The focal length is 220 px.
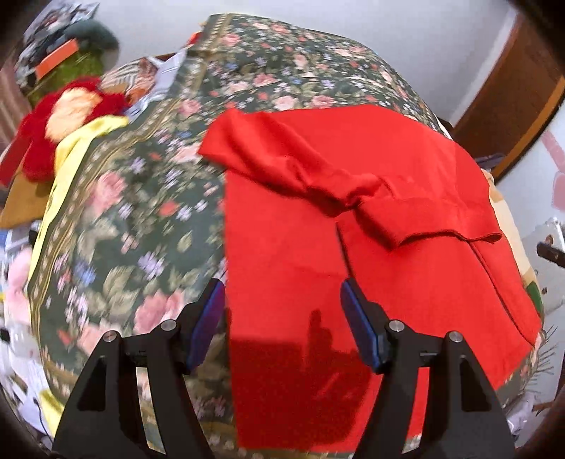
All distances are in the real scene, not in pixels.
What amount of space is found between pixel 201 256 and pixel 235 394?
125mm

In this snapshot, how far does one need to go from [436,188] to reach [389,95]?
8.92 inches

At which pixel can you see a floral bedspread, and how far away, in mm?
(141, 212), 196 mm

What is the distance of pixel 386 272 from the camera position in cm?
17.4

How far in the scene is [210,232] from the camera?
0.652 feet

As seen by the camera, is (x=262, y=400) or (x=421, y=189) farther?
(x=421, y=189)

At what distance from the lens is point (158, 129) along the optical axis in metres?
0.30

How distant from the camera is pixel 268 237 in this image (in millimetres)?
202

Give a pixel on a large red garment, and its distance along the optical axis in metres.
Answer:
[318,247], 0.199 metres

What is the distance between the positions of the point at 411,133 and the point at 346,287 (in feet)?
0.99

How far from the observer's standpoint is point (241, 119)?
27.1 centimetres

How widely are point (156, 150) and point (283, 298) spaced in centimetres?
27.9

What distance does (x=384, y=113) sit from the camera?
0.28 metres

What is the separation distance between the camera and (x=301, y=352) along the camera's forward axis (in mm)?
150

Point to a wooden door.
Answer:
(512,99)

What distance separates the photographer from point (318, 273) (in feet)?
0.61

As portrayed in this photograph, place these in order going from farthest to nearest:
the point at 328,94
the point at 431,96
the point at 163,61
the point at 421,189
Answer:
the point at 431,96, the point at 163,61, the point at 328,94, the point at 421,189

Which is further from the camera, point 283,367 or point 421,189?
point 421,189

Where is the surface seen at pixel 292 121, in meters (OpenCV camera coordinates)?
(0.012, -0.150, 0.279)

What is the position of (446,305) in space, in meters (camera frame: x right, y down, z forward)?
(0.149, 0.071, 0.147)
